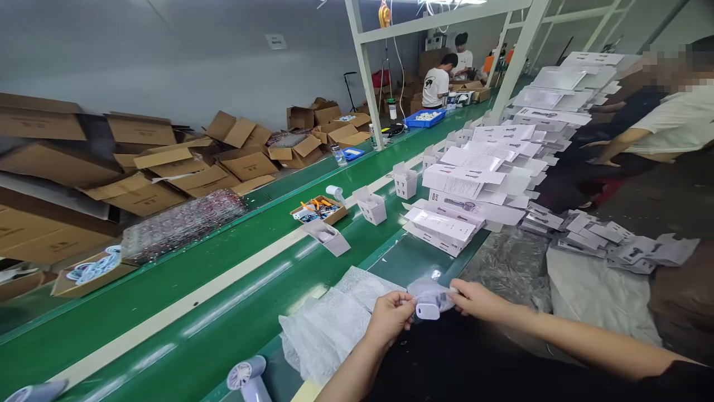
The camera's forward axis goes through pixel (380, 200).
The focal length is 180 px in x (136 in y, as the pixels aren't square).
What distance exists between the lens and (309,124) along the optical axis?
3732 mm

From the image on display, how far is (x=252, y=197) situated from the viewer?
1077mm

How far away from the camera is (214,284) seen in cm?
66.9

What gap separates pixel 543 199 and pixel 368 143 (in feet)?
6.378

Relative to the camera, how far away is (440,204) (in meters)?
0.579

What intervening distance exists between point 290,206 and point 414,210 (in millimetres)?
920

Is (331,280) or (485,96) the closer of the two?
(331,280)

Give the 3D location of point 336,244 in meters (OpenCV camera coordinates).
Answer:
(-0.159, 0.208, 0.629)

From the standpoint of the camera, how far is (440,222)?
0.522 meters

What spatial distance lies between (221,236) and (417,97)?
4260 millimetres

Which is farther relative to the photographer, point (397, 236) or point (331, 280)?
point (397, 236)

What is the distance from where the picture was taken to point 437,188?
0.531 m

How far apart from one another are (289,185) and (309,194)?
14.2 centimetres

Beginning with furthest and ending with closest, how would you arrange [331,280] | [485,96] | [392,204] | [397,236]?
[485,96]
[392,204]
[397,236]
[331,280]

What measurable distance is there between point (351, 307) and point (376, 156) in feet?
4.358

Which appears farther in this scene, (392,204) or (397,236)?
(392,204)

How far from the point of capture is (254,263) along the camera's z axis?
28.34 inches

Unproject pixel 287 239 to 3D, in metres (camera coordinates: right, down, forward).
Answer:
(-0.417, 0.232, 0.786)

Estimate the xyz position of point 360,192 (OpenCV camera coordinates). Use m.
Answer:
(-0.079, -0.042, 0.687)

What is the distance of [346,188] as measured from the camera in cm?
141.7

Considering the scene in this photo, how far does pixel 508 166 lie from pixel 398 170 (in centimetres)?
40.7

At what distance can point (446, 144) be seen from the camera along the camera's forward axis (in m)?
1.015

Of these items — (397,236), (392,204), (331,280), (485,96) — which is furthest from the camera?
(485,96)
